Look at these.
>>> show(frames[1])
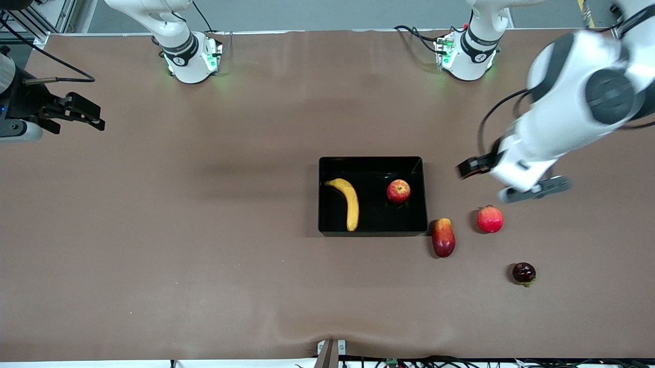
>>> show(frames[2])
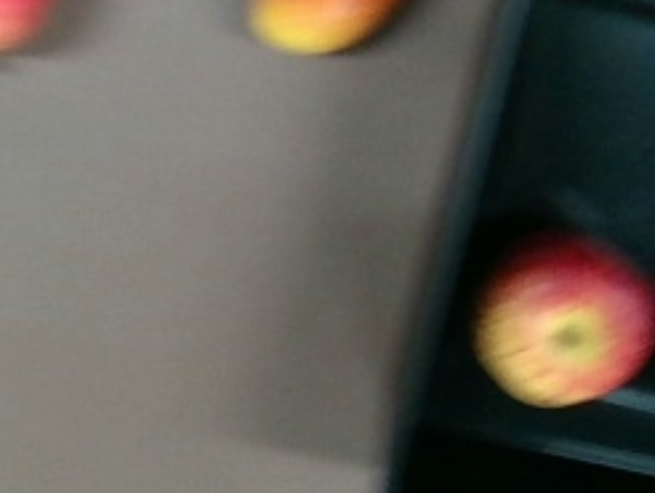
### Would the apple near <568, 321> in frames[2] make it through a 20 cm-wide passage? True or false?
true

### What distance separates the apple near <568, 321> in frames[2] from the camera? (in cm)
about 43 cm

